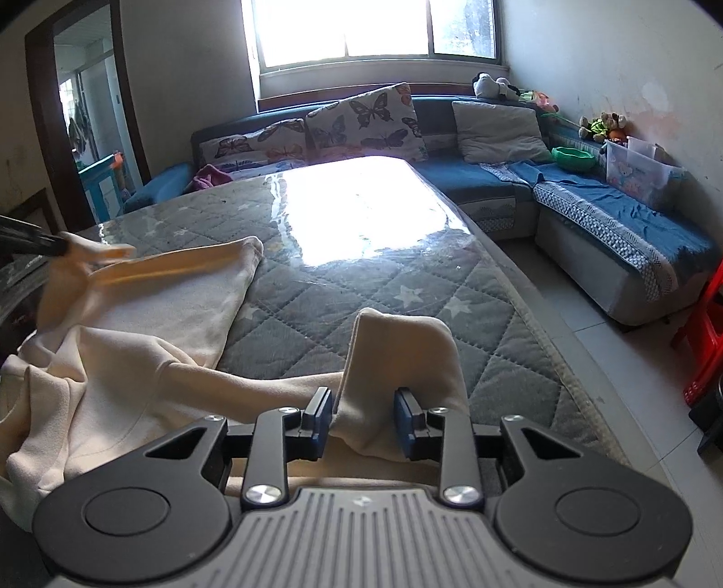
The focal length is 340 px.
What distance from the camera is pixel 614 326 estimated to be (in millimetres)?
1091

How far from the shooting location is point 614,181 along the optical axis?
135.4cm

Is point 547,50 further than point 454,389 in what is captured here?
Yes

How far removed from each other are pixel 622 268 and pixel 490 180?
0.750 m

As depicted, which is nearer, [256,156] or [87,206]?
[256,156]

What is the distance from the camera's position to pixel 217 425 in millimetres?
80

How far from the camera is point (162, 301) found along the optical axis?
0.274 metres

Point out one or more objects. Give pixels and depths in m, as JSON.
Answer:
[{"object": "cream garment", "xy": [135, 363], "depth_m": 0.184}, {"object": "grey quilted worktop", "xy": [407, 290], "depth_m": 0.261}, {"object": "blue corner sofa", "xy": [498, 181], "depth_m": 1.466}]

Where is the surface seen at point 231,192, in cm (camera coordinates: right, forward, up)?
(-22.7, 54.5, 18.1)

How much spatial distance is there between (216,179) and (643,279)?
1.865 m

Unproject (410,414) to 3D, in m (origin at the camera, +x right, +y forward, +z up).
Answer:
(0.016, 0.106, -0.040)

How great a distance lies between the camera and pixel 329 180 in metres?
0.516

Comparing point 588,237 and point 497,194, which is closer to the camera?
point 588,237

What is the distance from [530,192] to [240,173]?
142.9 cm

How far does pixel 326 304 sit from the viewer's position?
25.7 cm

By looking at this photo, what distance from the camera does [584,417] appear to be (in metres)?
0.151

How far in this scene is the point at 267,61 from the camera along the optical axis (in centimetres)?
217.6

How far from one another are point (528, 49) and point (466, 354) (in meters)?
2.976
